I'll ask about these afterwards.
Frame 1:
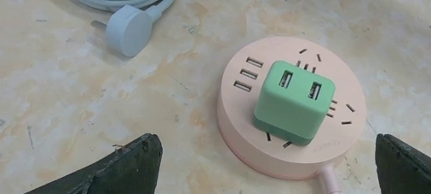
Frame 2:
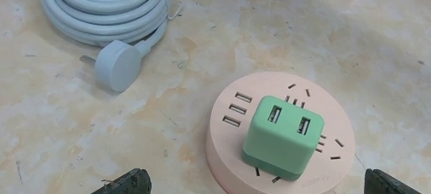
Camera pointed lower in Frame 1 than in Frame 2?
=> Yes.
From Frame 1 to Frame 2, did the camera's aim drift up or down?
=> Up.
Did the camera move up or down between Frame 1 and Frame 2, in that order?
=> Up.
